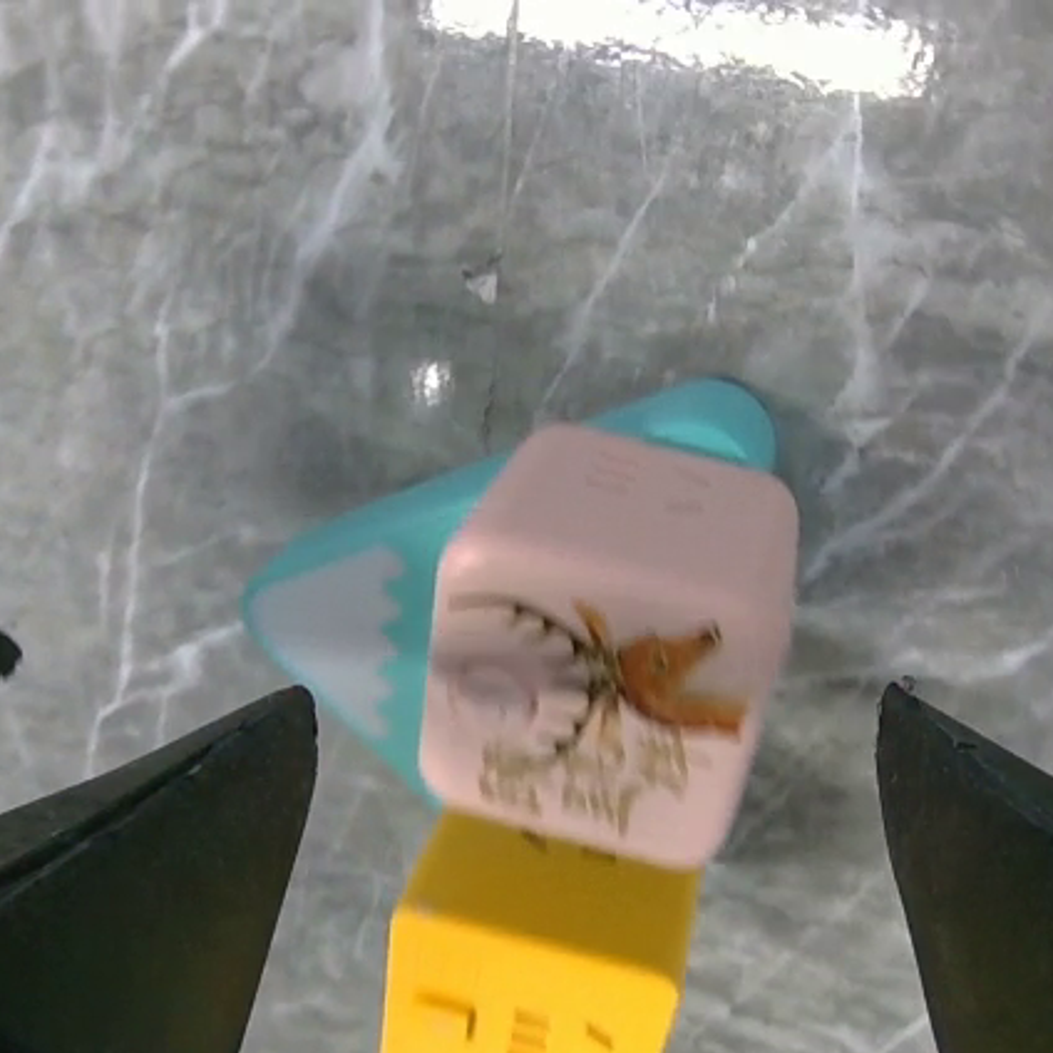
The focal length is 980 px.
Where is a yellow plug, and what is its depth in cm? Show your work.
Location: (537, 962)
Edges: (390, 944), (674, 1015)
Size in the image = sqrt((674 - 390)^2 + (1015 - 944)^2) = 293 px
Real size ≈ 5.8 cm
Depth = focal length * real size / size in the image = 980 * 5.8 / 293 = 19.4 cm
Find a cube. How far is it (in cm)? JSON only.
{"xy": [614, 589], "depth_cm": 15.0}
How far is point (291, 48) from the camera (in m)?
0.23
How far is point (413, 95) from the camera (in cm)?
22.3
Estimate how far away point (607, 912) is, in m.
0.20
